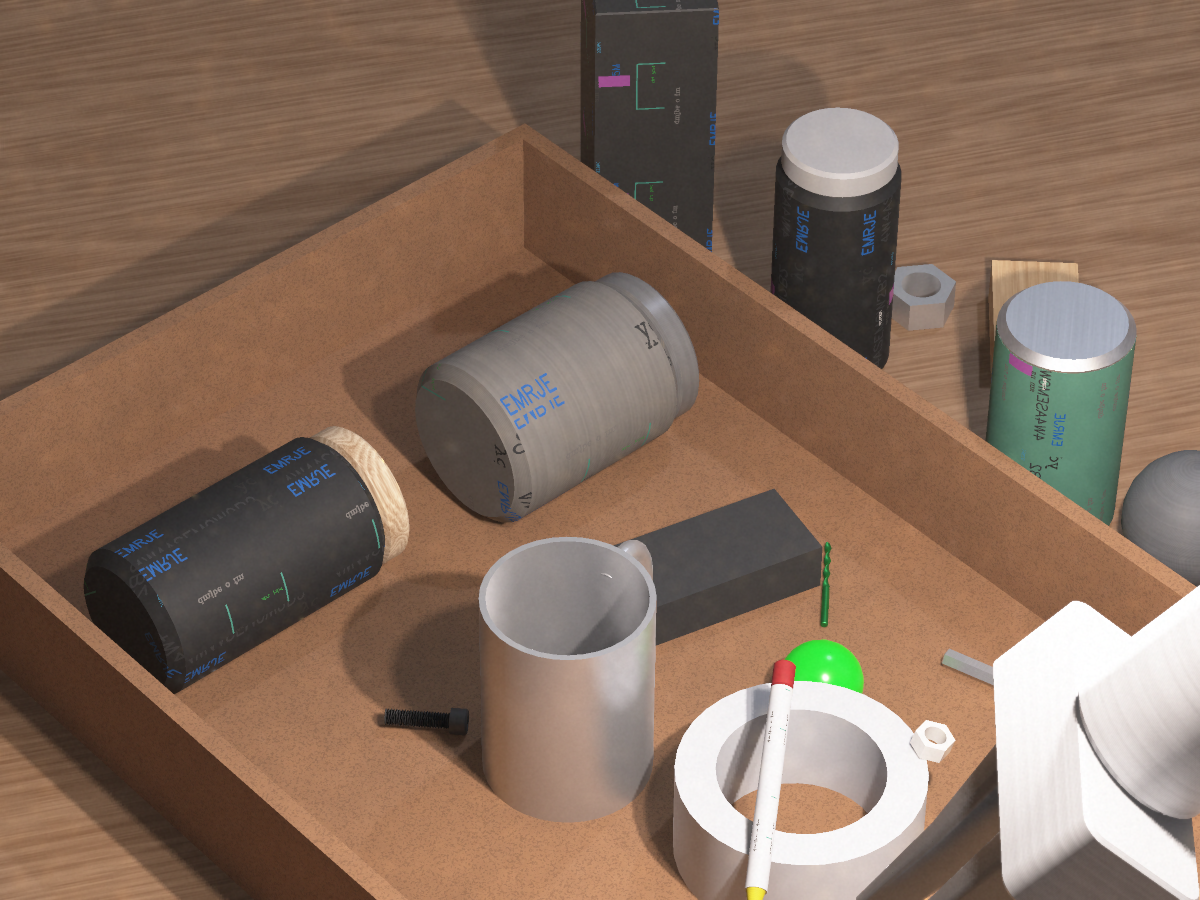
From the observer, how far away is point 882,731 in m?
1.766

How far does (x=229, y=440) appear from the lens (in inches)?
78.02

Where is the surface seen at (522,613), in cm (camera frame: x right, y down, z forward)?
(-3.5, 7.4, 179.7)

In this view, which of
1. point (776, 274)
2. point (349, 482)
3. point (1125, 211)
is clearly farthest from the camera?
point (1125, 211)

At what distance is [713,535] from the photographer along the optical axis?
1.894 metres

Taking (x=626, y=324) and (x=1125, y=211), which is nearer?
(x=626, y=324)

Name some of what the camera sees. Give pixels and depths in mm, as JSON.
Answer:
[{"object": "bolt", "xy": [430, 719], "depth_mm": 1826}, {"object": "nut", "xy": [936, 736], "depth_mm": 1760}]

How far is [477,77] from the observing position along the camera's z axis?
2.216 meters

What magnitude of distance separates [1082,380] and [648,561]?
0.733 feet

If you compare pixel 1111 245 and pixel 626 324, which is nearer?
pixel 626 324

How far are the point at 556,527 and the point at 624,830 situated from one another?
203 millimetres

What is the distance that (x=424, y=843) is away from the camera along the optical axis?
1779mm

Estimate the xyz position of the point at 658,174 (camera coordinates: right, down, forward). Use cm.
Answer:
(3.0, -14.2, 204.1)

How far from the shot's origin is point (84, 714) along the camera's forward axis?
181.0 centimetres

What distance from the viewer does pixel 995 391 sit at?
1.888 metres

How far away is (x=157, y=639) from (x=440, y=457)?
0.198 meters

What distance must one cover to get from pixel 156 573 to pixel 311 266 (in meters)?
0.243

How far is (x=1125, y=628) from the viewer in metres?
1.841
